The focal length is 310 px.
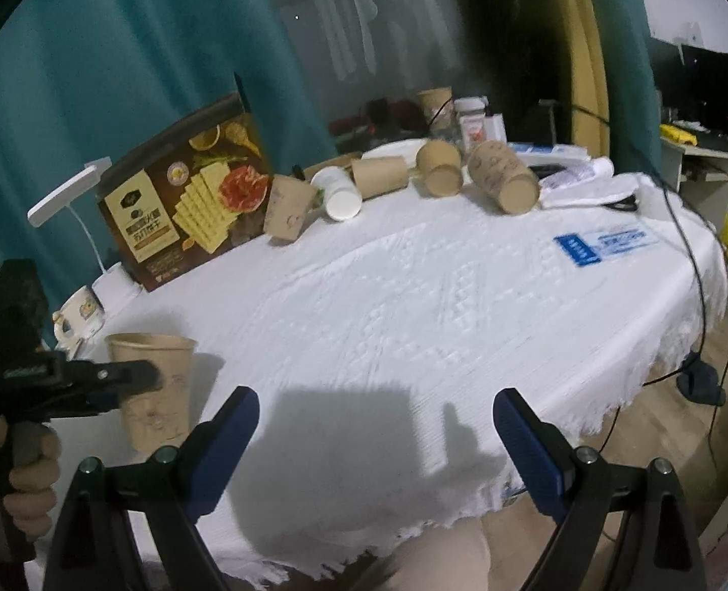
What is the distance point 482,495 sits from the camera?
0.156 m

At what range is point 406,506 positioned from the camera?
14.3 centimetres

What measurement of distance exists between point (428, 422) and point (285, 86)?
0.588 meters

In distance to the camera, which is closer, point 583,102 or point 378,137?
point 583,102

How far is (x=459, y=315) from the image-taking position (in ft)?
0.769

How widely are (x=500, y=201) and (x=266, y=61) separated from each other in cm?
48.3

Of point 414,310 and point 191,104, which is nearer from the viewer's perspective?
point 414,310

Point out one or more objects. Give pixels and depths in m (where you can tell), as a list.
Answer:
- black cable [689, 248]
- cracker box [188, 192]: 0.457 m
- white cup [342, 194]: 0.436 m
- small white lamp [66, 197]

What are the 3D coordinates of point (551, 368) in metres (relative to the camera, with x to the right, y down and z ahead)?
(0.121, 0.047, 0.170)

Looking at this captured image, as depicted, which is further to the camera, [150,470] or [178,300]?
[178,300]

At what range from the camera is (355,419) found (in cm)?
19.1

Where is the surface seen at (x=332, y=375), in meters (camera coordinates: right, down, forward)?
(-0.024, 0.060, 0.228)

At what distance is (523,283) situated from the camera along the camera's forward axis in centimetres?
23.7

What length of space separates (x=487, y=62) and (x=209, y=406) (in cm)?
129.3

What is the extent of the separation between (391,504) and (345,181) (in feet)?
1.364

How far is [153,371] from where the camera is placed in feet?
0.564

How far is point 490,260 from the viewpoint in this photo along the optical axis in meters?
0.275

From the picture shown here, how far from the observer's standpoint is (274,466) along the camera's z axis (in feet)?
0.581
